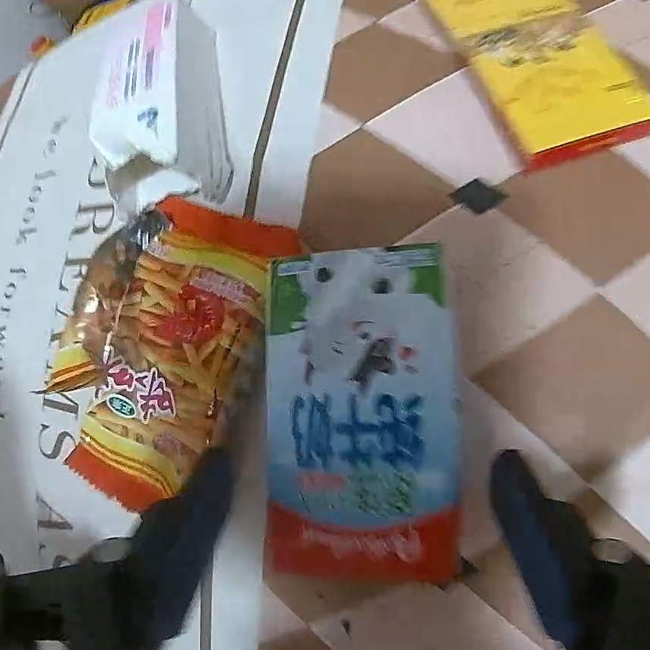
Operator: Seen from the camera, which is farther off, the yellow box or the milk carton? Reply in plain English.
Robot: It would be the yellow box.
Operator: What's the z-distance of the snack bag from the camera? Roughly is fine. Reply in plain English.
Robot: The snack bag sits about 16 centimetres away.
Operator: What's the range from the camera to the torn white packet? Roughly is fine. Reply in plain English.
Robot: Approximately 16 centimetres.
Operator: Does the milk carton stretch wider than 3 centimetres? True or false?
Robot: True.
